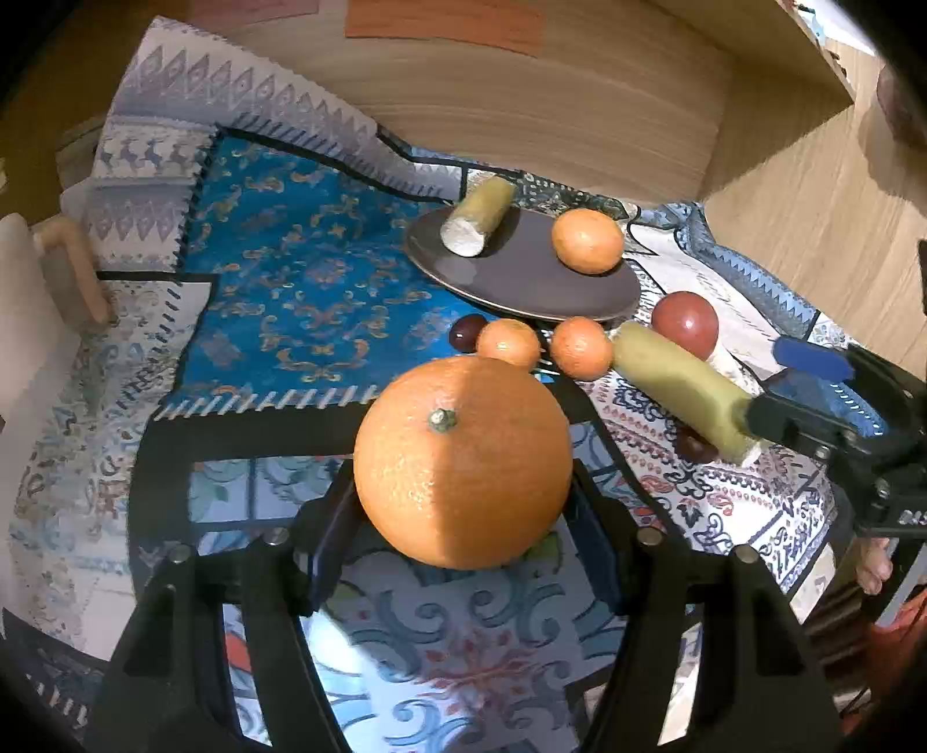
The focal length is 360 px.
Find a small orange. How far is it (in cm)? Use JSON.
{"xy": [510, 341], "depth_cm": 17.9}
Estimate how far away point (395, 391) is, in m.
0.098
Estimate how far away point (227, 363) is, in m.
0.171
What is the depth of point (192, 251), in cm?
19.6
